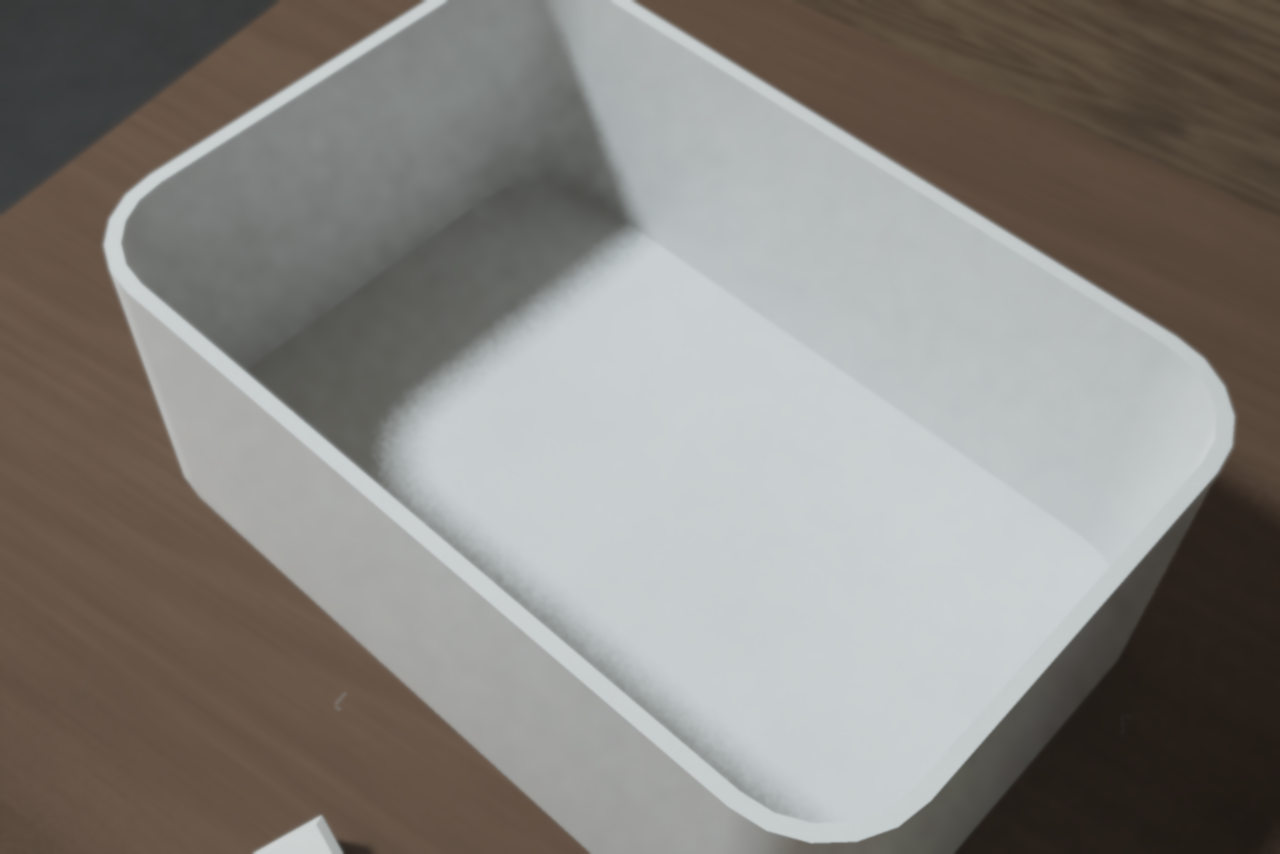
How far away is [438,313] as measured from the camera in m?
0.417

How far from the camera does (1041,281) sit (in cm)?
33.8

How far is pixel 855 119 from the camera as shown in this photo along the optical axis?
468 mm

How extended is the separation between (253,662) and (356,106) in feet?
0.428

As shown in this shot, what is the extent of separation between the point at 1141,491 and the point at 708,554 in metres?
0.097

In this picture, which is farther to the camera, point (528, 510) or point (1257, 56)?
point (1257, 56)

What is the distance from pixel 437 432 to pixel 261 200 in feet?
0.227

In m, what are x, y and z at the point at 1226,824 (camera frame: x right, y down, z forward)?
(0.124, 0.084, 0.341)

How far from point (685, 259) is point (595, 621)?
0.111 m

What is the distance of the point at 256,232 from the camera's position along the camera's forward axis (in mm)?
378

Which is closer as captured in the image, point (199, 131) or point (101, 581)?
point (101, 581)

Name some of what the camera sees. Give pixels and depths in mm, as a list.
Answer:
- bin [664,428]: 397 mm

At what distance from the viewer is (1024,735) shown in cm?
31.2

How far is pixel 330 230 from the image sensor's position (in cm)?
39.9

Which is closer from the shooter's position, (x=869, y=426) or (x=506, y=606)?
(x=506, y=606)

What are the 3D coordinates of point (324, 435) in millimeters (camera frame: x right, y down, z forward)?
(-77, 2, 393)

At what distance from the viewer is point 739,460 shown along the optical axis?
391mm

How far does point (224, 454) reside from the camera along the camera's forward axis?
348 millimetres
